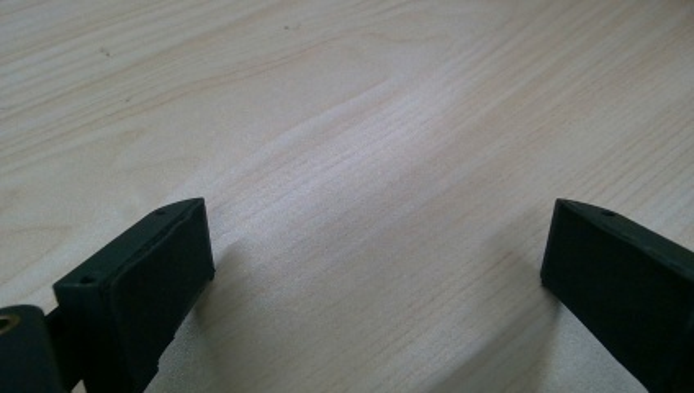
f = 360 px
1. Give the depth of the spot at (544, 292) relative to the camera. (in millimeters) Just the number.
96
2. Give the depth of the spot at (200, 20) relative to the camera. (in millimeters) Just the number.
144
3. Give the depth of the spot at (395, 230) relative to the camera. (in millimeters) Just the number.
104
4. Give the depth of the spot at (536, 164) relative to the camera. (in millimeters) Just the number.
114
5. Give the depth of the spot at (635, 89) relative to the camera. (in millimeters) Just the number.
128
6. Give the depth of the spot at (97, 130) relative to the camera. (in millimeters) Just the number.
119
